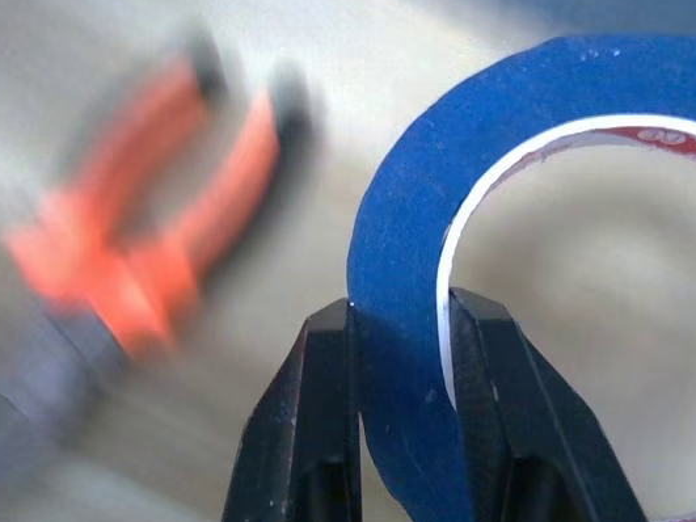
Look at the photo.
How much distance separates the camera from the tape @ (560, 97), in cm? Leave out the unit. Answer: 10.2
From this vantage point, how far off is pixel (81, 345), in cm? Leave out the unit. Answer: 13.3
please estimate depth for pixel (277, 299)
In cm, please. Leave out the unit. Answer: 16.0
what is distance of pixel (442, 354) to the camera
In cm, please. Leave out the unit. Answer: 9.3
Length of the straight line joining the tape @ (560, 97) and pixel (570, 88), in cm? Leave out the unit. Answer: 0.3
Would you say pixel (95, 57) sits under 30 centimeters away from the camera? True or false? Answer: True.
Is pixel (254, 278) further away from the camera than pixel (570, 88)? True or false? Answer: True.
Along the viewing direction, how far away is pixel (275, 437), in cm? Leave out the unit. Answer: 6.5
